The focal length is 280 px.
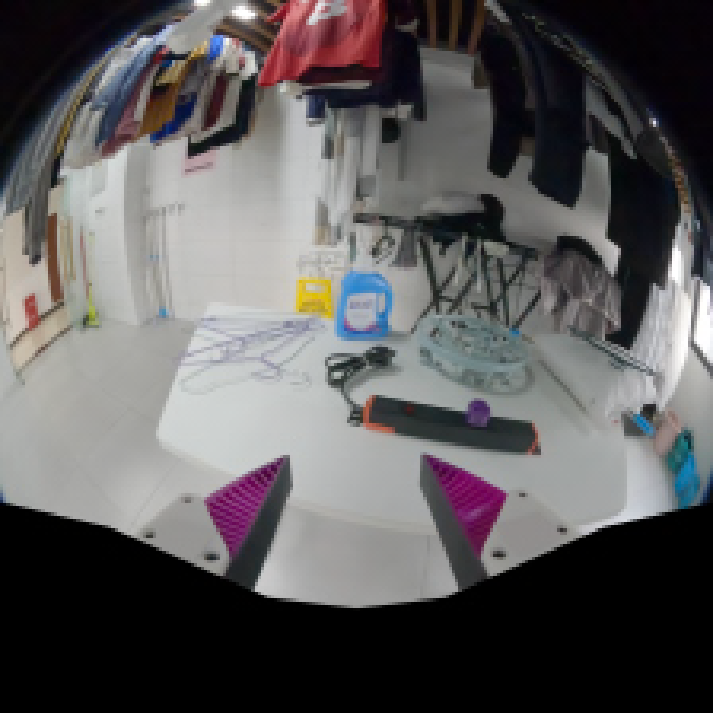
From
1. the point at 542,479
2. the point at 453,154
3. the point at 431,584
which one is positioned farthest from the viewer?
the point at 453,154

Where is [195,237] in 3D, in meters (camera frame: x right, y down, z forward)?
(-1.341, -0.984, 1.879)

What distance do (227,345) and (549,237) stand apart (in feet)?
6.453

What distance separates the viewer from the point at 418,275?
5.932 ft

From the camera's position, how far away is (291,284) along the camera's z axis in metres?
1.991

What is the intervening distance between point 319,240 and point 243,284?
1137 mm

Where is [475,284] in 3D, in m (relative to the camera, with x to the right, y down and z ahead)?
(0.502, -0.298, 1.077)

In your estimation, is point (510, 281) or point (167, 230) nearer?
point (510, 281)

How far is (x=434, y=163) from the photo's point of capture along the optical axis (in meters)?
1.366

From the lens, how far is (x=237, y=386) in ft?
1.761

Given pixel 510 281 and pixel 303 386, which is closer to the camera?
pixel 303 386

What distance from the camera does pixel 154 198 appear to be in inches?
67.68

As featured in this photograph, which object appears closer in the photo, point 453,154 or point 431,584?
point 431,584

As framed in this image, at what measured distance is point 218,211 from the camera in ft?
5.748

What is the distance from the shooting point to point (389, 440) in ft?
1.491

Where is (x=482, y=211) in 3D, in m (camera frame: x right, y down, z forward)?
(0.668, -0.766, 1.232)

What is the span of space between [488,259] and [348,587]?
5.015 ft

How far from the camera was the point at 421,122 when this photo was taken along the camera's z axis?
48.10 inches

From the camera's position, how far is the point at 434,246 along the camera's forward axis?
1.611 m

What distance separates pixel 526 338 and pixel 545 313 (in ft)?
1.087

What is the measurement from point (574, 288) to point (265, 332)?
1329mm

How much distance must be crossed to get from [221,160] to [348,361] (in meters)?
2.031

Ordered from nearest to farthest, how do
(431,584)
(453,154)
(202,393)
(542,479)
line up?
(542,479)
(202,393)
(431,584)
(453,154)
